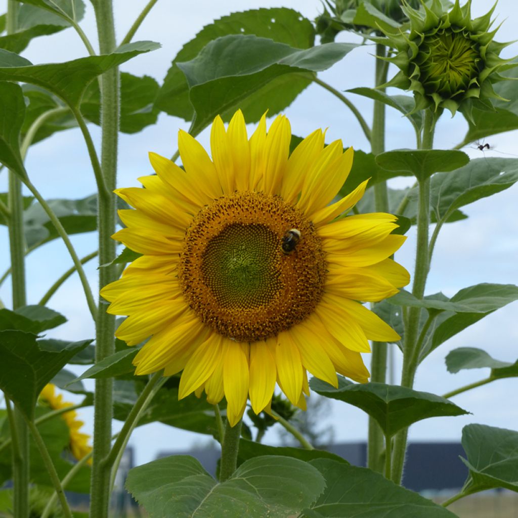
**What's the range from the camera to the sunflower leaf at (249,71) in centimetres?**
73.1 cm

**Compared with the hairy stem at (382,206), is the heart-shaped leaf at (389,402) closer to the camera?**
Yes

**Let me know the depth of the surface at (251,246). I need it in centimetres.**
65.5 cm

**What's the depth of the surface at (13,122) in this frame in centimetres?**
75.4 cm

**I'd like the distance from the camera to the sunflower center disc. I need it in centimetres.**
65.2 cm

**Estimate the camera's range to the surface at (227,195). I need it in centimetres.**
65.7 cm

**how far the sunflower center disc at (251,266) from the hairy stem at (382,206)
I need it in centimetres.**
21.1 cm

